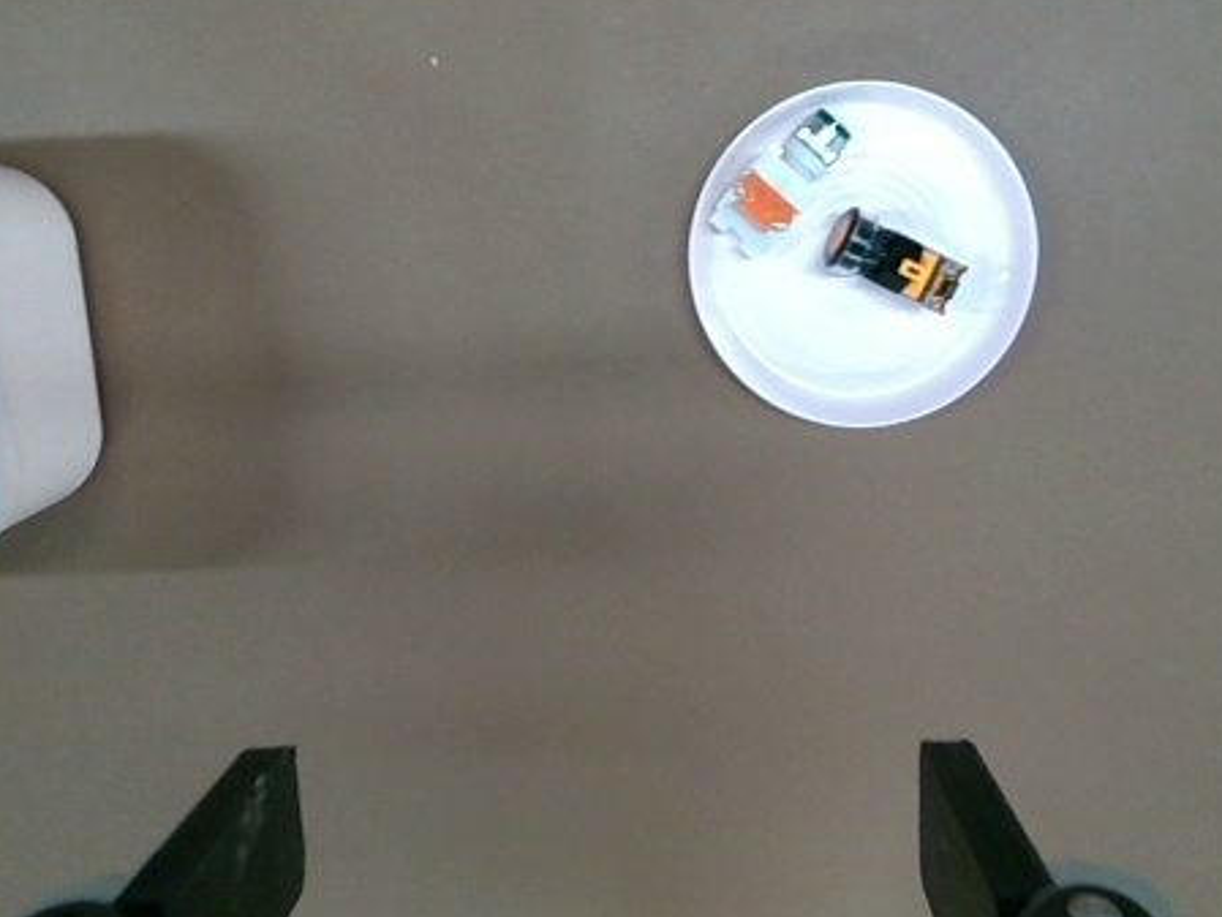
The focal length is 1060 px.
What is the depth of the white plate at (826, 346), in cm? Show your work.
True size ~ 18.5 cm
Edges: (689, 254), (1035, 254)
Apparent size = 1035 - 689 = 346 px
Depth = focal length * true size / apparent size = 1060 * 18.5 / 346 = 56.7 cm
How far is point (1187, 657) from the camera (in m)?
0.60
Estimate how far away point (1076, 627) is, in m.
0.60
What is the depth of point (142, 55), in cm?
59.0
